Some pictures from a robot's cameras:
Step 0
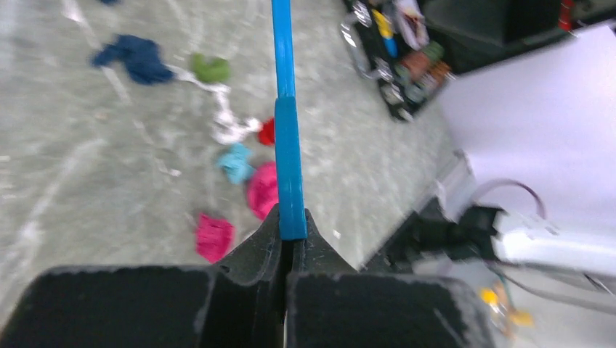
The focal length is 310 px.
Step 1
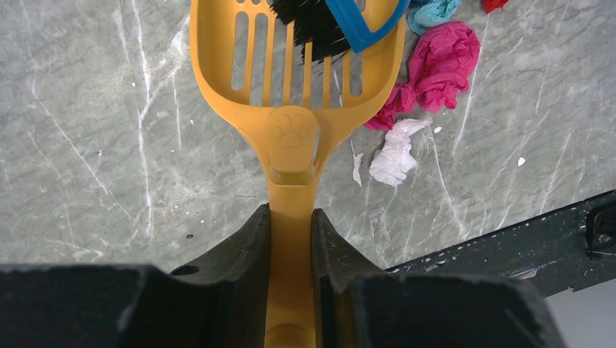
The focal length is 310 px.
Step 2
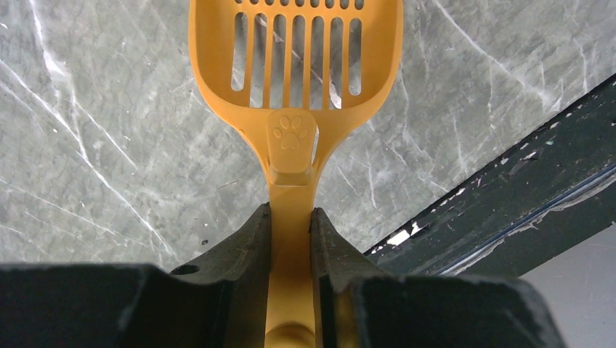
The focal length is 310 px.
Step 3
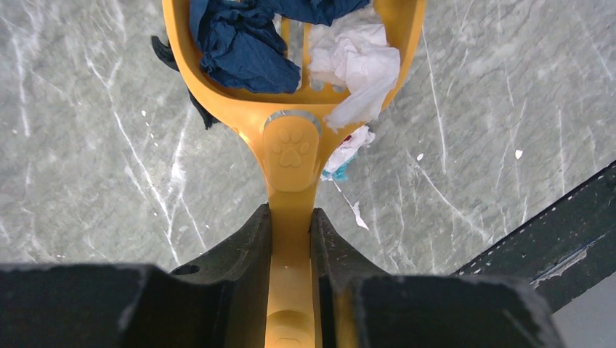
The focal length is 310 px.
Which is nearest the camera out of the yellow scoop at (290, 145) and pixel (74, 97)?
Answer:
The yellow scoop at (290, 145) is nearer the lens.
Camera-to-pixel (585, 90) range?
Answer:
0.314 m or so.
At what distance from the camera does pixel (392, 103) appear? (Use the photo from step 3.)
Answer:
0.298 m from the camera.
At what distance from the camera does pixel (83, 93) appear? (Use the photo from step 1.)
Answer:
Depth: 0.236 m.
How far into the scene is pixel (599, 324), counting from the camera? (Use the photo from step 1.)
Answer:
0.420 m or so.
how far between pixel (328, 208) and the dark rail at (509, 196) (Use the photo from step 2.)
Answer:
I'd say 0.143 m.
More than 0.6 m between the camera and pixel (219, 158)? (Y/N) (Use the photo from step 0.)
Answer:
N
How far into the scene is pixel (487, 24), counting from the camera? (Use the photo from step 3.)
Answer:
0.292 m, roughly.
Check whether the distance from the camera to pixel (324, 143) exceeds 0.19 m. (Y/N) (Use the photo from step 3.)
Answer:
N
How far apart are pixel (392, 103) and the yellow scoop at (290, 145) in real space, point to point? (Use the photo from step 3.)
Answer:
Best guess: 0.209 m.
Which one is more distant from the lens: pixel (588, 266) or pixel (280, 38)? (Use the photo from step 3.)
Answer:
Probably pixel (588, 266).
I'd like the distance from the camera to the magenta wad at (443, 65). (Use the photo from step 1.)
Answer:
Looks like 0.250 m.
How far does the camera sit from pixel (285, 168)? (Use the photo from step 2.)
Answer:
Its depth is about 0.118 m.
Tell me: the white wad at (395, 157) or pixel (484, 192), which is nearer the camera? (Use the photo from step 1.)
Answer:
The nearer one is the white wad at (395, 157).
